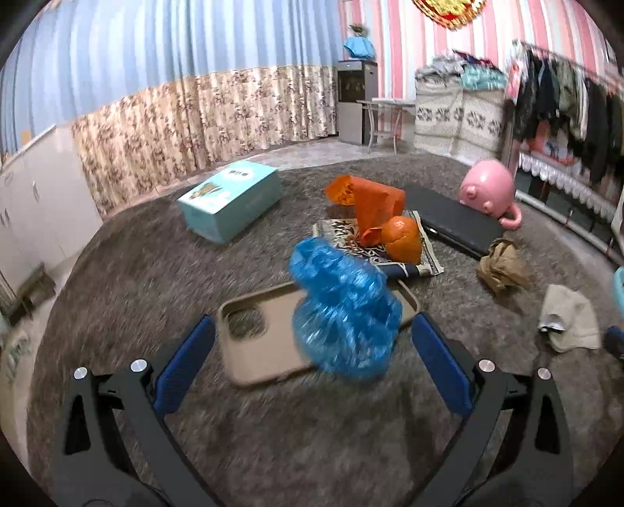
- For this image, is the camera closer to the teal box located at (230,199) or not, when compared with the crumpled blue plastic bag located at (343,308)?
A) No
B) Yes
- A) No
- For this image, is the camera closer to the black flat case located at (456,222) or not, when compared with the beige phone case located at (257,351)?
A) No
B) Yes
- A) No
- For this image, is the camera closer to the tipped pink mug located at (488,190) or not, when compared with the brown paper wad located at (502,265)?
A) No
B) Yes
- A) No
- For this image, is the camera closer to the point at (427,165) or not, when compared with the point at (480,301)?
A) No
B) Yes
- A) No
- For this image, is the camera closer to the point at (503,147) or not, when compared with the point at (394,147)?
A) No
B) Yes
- B) Yes
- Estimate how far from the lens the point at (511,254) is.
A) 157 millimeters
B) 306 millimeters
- A) 157 millimeters
